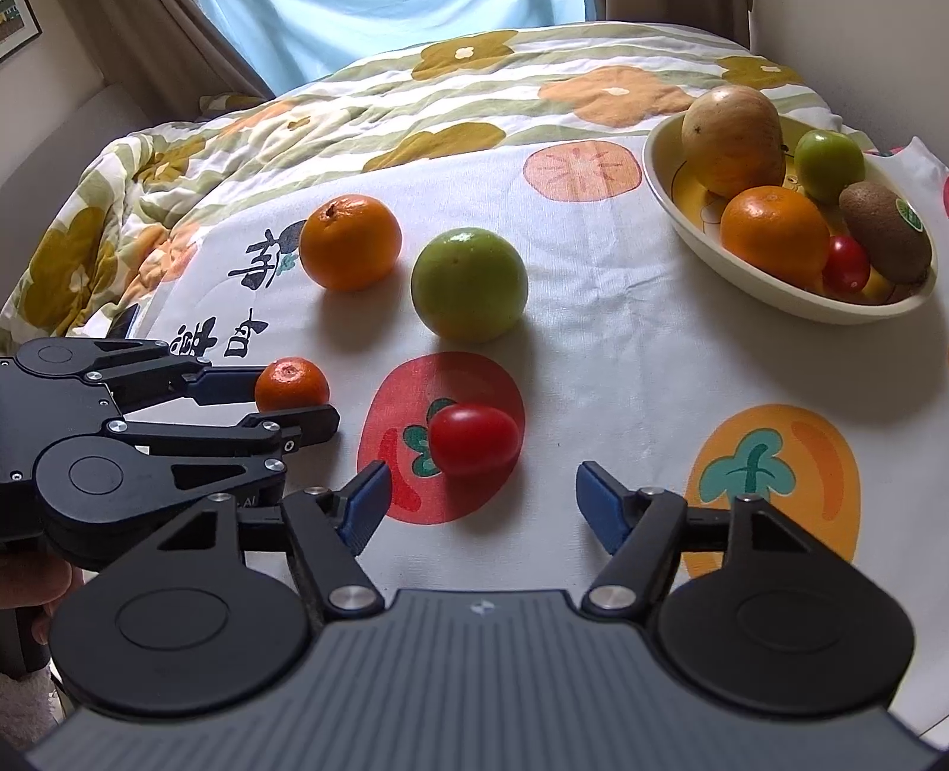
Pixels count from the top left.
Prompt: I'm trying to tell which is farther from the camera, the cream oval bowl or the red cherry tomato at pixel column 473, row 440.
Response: the cream oval bowl

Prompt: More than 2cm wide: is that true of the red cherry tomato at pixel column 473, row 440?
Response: yes

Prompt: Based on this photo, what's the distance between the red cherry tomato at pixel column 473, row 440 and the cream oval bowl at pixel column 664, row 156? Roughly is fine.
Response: 21cm

